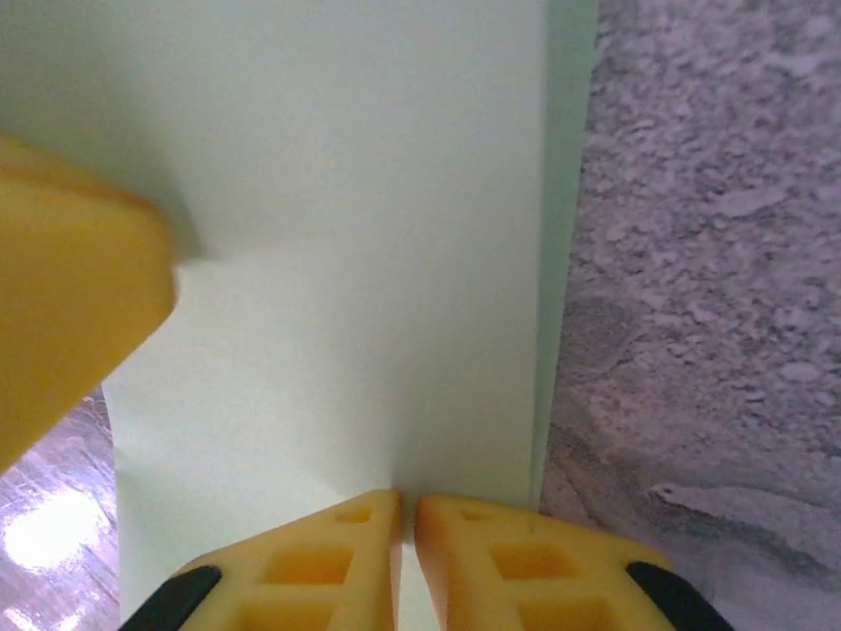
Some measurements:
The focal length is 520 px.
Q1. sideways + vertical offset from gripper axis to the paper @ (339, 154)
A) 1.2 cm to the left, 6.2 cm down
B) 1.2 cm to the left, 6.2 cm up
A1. B) 1.2 cm to the left, 6.2 cm up

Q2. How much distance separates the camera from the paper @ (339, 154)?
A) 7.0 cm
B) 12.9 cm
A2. A) 7.0 cm

